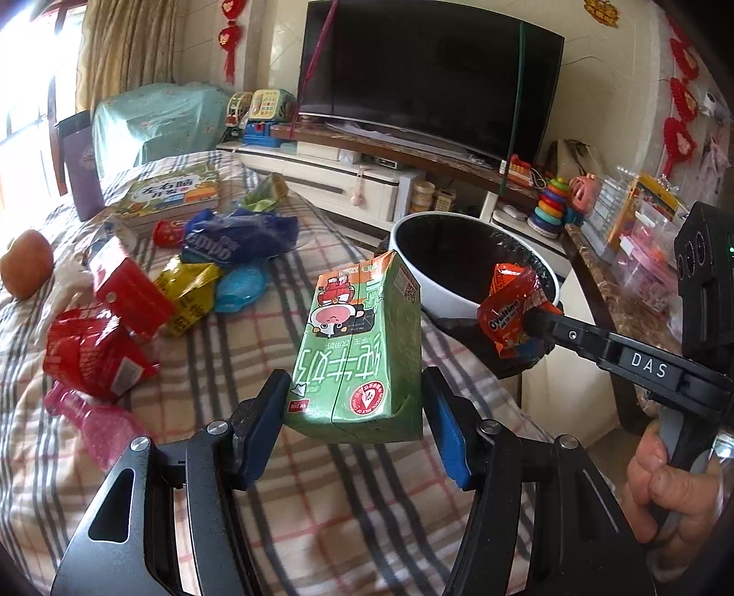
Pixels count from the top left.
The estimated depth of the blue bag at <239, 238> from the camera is 215 millimeters.
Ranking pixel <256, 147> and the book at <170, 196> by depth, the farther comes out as pixel <256, 147>.
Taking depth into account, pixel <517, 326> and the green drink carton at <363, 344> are 121 millimeters apart.
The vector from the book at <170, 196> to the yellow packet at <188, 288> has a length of 243 millimeters.
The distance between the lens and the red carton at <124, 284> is 118 millimeters.
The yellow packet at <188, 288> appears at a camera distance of 169 millimeters.
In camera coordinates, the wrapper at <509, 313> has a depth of 162 millimeters.
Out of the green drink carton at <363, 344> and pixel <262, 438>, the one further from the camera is the green drink carton at <363, 344>.
